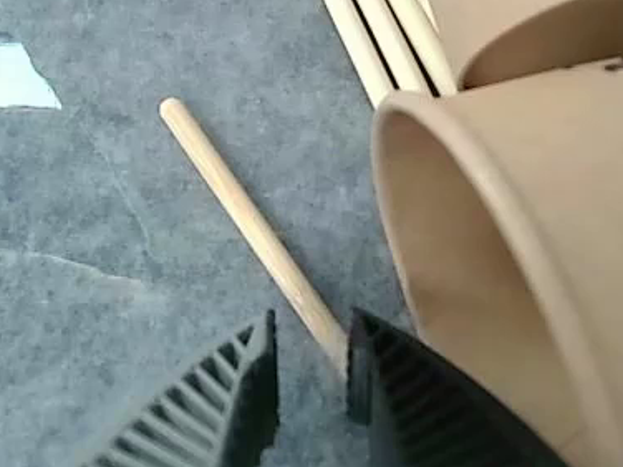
Which of point x=615, y=423 and the loose stick at x=244, y=212 is at the front, depth-wise?
Of the loose stick at x=244, y=212 and point x=615, y=423, the one nearer the lens is point x=615, y=423.
Compute the depth of point x=598, y=386 in camera coordinates.
In camera coordinates, point x=598, y=386 has a depth of 72 mm.
I'd like the distance from the camera to point x=202, y=234.
Point x=202, y=234 has a depth from the camera of 157 mm.
